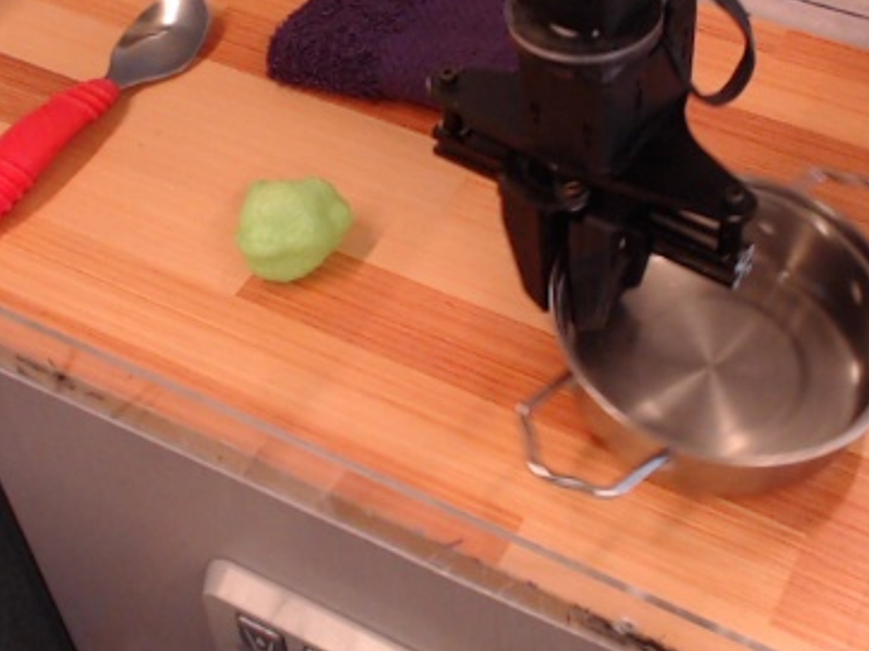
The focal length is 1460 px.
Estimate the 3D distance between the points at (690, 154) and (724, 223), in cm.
2.2
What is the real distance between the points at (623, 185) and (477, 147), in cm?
5.6
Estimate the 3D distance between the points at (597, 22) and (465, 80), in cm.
7.3
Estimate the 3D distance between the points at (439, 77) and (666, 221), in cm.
7.8
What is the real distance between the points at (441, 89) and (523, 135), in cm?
3.1
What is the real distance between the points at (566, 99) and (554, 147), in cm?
2.0
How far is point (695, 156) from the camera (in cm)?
39.5
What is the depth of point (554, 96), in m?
0.382
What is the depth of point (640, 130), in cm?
39.6
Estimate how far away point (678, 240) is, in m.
0.399
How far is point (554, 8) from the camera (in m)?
0.361
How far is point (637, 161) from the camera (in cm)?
39.5
